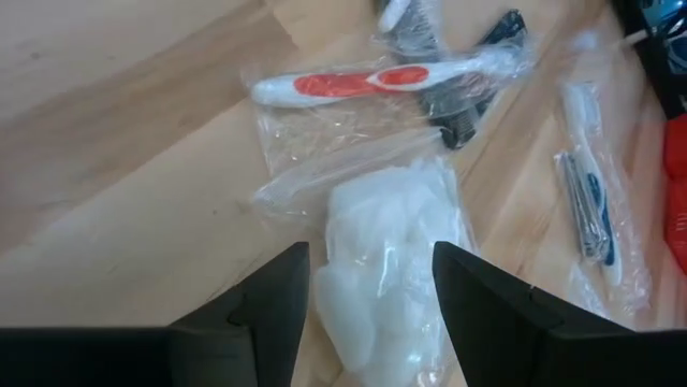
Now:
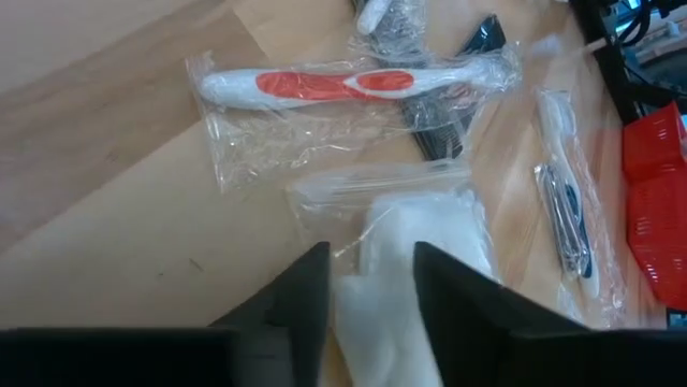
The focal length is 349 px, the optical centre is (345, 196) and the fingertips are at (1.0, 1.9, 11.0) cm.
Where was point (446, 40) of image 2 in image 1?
[462, 34]
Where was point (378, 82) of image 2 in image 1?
[396, 77]
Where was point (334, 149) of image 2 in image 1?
[359, 137]
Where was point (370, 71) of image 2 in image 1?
[390, 68]
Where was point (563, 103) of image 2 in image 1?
[586, 93]
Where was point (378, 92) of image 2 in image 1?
[396, 86]
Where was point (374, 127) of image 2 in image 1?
[393, 116]
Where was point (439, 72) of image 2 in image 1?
[453, 64]
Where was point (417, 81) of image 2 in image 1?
[432, 73]
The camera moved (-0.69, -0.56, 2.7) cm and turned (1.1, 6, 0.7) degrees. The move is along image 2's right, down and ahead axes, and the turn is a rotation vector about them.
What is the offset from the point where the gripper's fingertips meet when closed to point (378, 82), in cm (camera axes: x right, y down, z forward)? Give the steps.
Same point in image 1: (396, 77)
Lens distortion: small
With the camera's turn undone = (396, 77) rotated by (-1.1, -6, -0.7) degrees = (358, 85)
Shift in x = 358 − 378 = -20 px
Pixels from centre = 358 − 345 = 13 px
Depth = (focal length × move right − pixels from centre × move ahead) / shift = (349 × (-0.69) − 13 × 2.7) / (-20) = (-240.81 − 35.1) / (-20) = -275.91 / (-20) = 13.8 cm
Right of the camera = (x − centre x) × depth / focal length = (378 − 345) × 13.8 / 349 = 1.3 cm
Down from the camera = (y − centre y) × depth / focal length = (82 − 196) × 13.8 / 349 = -4.5 cm
From the fingertips = (right, down, depth) − fingertips = (1.3, -4.5, 13.8) − (1.0, 1.9, 11.0) = (0.3, -6.4, 2.8) cm
Would the fingertips close on that exact spot? no
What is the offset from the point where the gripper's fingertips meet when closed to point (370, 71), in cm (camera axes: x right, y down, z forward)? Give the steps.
Same point in image 1: (390, 68)
Lens distortion: small
With the camera's turn undone = (390, 68) rotated by (-1.1, -6, -0.7) degrees = (352, 76)
Shift in x = 352 − 370 = -18 px
Pixels from centre = 352 − 345 = 7 px
Depth = (focal length × move right − pixels from centre × move ahead) / shift = (349 × (-0.69) − 7 × 2.7) / (-18) = (-240.81 − 18.9) / (-18) = -259.71 / (-18) = 14.4 cm
Right of the camera = (x − centre x) × depth / focal length = (370 − 345) × 14.4 / 349 = 1.0 cm
Down from the camera = (y − centre y) × depth / focal length = (71 − 196) × 14.4 / 349 = -5.2 cm
From the fingertips = (right, down, depth) − fingertips = (1.0, -5.2, 14.4) − (1.0, 1.9, 11.0) = (0.0, -7.1, 3.4) cm
Would the fingertips close on that exact spot? no
